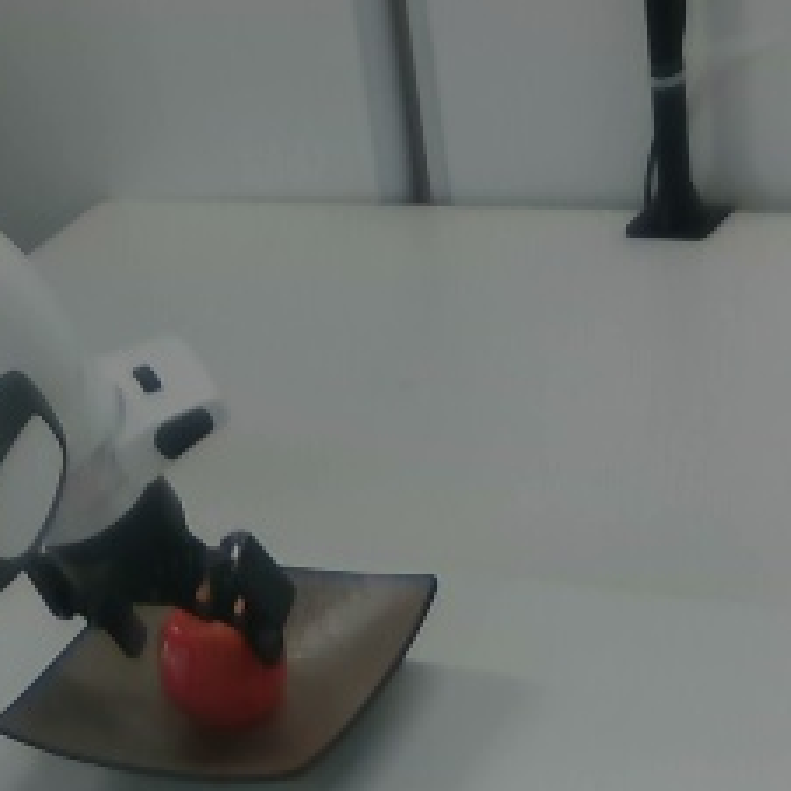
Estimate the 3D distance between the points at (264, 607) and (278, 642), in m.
0.052
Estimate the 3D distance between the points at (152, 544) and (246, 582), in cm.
5.7
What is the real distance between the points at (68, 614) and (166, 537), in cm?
12.6
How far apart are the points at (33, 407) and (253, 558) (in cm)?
20.2
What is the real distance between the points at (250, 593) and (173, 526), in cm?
5.6
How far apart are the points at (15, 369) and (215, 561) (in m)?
0.194
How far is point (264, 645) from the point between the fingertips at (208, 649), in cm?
5.3
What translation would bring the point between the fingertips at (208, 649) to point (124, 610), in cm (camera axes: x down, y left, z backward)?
-2.3, 4.9, -0.1
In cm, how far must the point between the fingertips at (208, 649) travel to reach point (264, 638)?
5.7
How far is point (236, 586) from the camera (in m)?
1.139
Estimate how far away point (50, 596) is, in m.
1.215
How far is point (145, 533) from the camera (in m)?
1.110
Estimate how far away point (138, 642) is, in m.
1.257
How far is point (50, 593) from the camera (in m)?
1.211
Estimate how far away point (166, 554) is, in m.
1.128
